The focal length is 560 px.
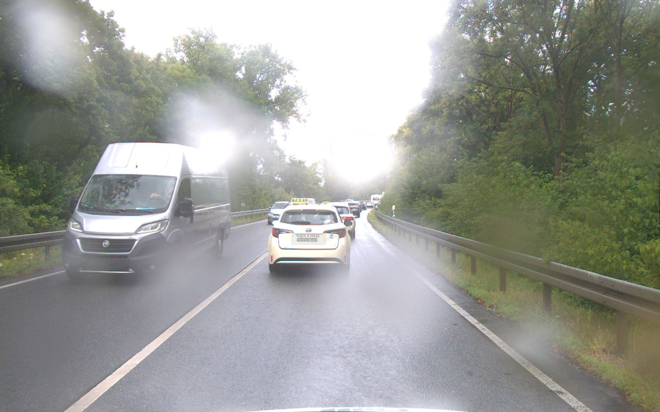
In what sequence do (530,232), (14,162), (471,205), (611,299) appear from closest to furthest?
(611,299), (530,232), (471,205), (14,162)

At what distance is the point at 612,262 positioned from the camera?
22.7 ft

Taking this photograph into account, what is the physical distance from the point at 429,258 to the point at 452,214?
26.5 feet

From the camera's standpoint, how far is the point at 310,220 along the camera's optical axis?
12.0m

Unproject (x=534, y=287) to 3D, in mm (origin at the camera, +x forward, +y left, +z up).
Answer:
(9356, -3355, -1370)

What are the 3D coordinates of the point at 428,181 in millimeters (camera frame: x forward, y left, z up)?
(28006, -4673, 1008)

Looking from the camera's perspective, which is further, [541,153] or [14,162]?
[541,153]

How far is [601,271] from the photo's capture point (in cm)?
707

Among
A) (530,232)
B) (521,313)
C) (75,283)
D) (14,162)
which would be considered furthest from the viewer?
(14,162)

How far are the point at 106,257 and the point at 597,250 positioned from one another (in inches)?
338

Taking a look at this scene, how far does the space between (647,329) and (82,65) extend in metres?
17.4

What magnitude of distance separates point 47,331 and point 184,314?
5.55 feet

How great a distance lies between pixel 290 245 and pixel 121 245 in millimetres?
3278

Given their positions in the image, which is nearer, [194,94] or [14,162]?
[14,162]

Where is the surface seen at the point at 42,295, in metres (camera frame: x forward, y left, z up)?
(9.00, 4.76, -1.43)

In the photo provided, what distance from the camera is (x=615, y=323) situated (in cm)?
739

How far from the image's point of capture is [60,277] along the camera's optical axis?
1092 centimetres

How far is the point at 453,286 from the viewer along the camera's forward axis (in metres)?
10.7

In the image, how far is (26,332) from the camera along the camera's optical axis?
640 centimetres

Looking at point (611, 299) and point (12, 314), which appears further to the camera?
point (12, 314)

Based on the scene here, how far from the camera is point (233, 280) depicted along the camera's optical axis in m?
10.7

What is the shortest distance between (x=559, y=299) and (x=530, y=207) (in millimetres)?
4616

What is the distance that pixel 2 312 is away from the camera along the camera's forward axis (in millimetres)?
7623
